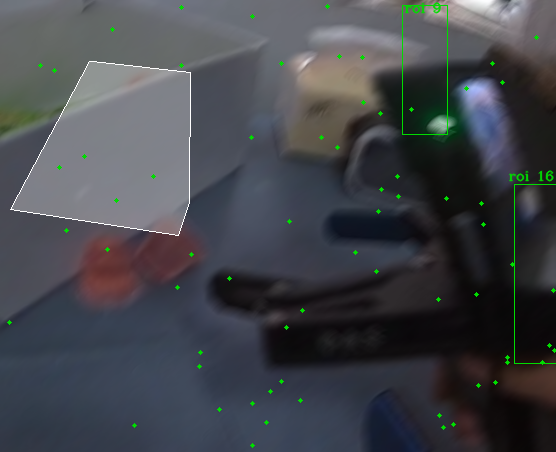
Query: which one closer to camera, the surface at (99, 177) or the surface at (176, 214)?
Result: the surface at (99, 177)
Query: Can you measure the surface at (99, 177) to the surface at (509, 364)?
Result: 0.238 metres
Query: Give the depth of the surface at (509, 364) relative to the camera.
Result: 0.173 metres
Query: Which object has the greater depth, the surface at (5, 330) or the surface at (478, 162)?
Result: the surface at (5, 330)
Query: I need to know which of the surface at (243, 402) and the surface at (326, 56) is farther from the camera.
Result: the surface at (326, 56)
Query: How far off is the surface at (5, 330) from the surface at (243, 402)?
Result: 0.145 metres
